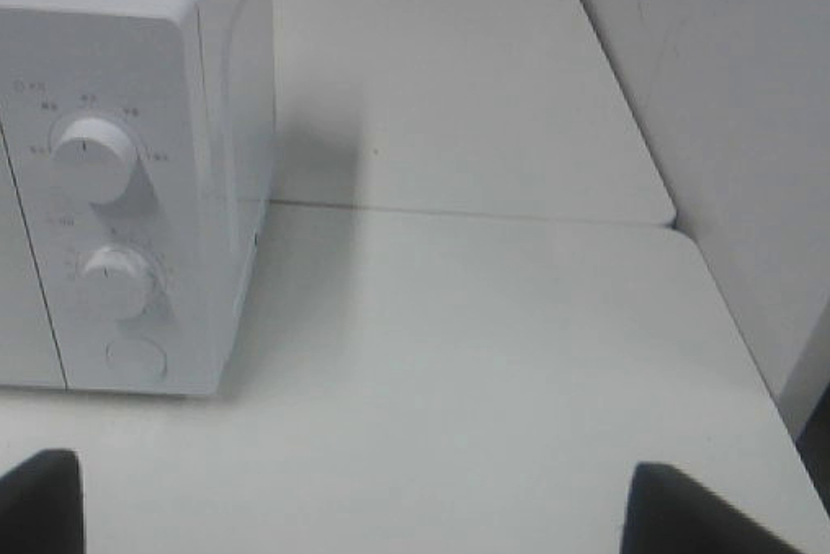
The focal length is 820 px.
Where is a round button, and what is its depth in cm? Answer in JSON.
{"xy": [92, 149], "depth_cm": 37.1}
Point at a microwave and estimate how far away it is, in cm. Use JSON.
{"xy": [59, 110], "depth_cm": 37.0}
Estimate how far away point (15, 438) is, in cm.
47.4
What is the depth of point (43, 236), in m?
0.41
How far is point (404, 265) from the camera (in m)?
0.61
